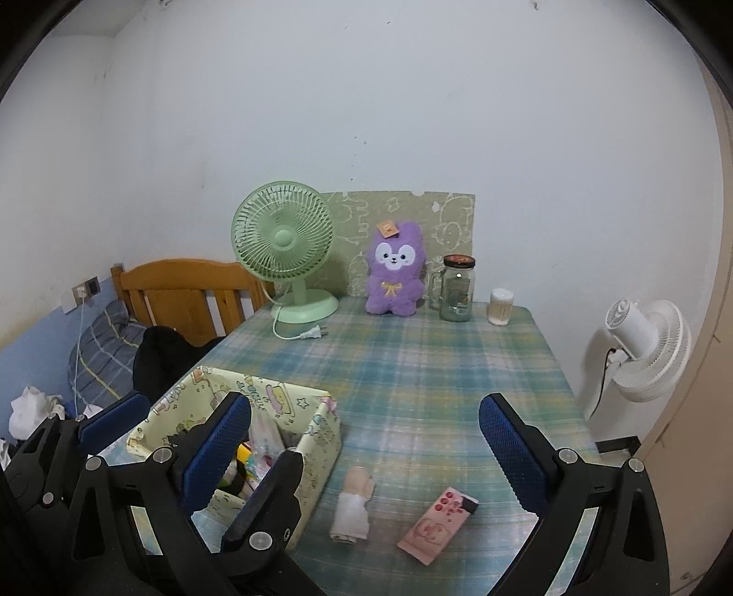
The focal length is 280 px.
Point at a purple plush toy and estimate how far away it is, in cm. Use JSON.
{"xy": [395, 259], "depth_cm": 62.4}
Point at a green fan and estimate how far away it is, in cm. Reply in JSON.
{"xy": [283, 224], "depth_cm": 51.7}
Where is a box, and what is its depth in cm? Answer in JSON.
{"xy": [301, 411], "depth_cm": 30.3}
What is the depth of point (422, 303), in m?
0.710
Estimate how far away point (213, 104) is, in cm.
58.7
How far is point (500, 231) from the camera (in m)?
0.615
